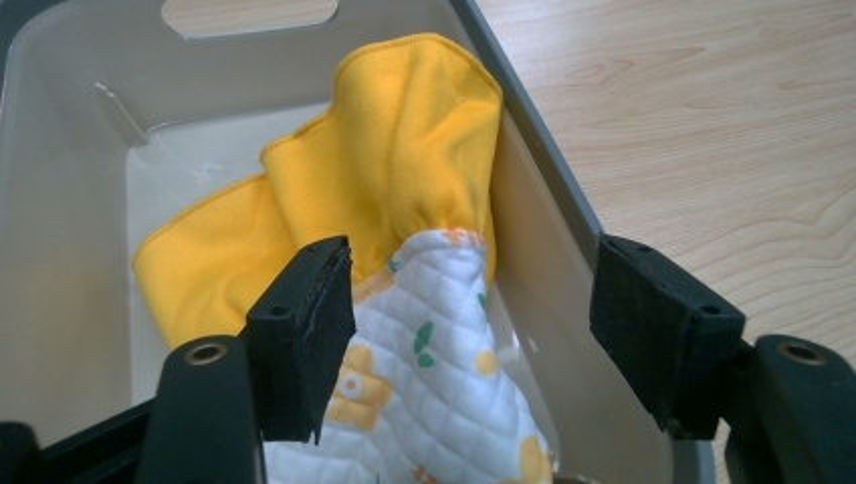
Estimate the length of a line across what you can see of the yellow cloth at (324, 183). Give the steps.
Actual size ≈ 13.7 cm
Opposite edges: (178, 216), (494, 146)
Size in pixels = sqrt((494 - 178)^2 + (216 - 146)^2) = 324 px
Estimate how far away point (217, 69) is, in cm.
23.3
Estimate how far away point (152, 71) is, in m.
0.221
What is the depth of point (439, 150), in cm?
14.3
